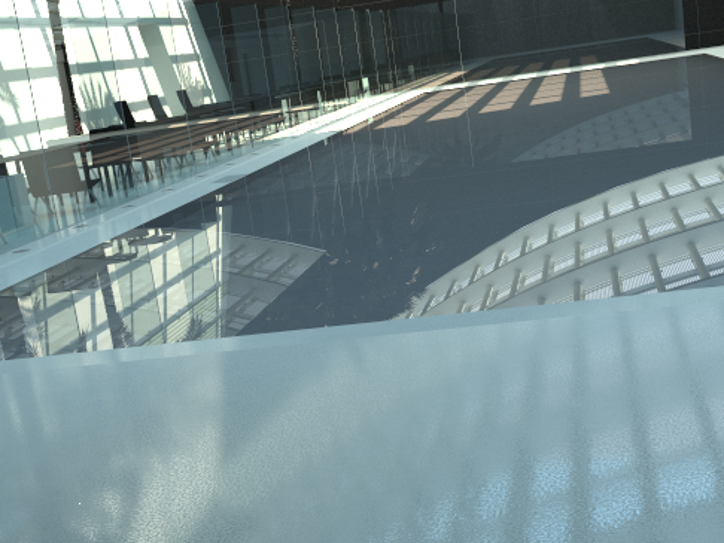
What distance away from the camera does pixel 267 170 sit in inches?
787

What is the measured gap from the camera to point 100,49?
56.0 feet

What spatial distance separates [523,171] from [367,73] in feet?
77.9

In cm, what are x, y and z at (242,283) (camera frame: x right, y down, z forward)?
(-90, 10, 972)

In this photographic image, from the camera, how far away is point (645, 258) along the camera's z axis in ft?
27.7

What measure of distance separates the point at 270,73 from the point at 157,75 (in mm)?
7136

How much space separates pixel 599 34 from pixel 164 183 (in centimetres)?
2641

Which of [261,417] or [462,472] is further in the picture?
[261,417]

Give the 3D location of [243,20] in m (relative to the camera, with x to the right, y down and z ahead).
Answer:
(-2.20, -4.61, 24.57)

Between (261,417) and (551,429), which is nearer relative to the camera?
(551,429)

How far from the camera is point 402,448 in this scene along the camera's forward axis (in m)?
4.97

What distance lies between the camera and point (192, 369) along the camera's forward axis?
6.85 meters

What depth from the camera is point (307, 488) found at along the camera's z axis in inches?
183

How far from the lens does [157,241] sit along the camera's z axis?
13032 millimetres

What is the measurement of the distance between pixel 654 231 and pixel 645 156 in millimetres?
5081

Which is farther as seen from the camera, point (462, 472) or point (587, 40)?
point (587, 40)

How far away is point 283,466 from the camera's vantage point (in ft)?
16.2

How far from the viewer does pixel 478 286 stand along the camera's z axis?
27.2 feet

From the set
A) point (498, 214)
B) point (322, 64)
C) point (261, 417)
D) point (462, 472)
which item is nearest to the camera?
point (462, 472)

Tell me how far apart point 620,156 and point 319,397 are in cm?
948

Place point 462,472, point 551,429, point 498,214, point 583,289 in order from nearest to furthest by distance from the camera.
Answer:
point 462,472, point 551,429, point 583,289, point 498,214

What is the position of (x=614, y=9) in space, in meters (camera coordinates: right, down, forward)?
(7.97, -8.20, 42.23)

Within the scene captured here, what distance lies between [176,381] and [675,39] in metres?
37.9
